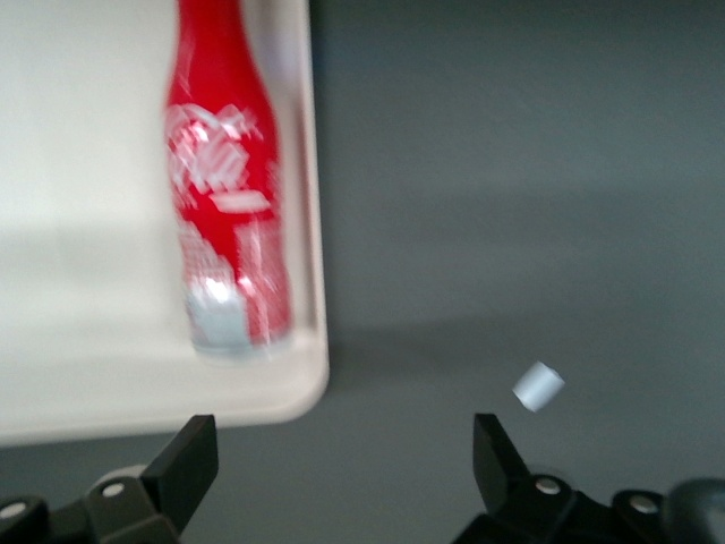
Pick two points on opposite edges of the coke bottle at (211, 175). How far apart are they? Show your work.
Actual size ≈ 4.9 cm
Opposite edges: (169, 180), (279, 168)
Size in pixels = √((279 − 169)² + (180 − 168)²) = 111 px
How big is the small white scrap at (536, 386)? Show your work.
Actual size ≈ 3.1 cm
Opposite edges: (521, 402), (553, 370)
Size in pixels = √((553 − 521)² + (402 − 370)²) = 45 px
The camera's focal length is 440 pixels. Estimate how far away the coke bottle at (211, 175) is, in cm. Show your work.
Depth = focal length × actual size / size in pixels = 440 × 4.9 / 111 = 19.4 cm
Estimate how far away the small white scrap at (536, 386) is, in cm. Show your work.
Depth = focal length × actual size / size in pixels = 440 × 3.1 / 45 = 30.3 cm
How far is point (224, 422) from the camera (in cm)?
27.0
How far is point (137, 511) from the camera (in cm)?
8.6
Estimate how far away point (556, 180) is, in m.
0.262
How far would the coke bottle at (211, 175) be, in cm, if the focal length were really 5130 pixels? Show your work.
Depth = focal length × actual size / size in pixels = 5130 × 4.9 / 111 = 226.5 cm
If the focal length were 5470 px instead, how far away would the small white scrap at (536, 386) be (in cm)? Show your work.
Depth = focal length × actual size / size in pixels = 5470 × 3.1 / 45 = 376.8 cm
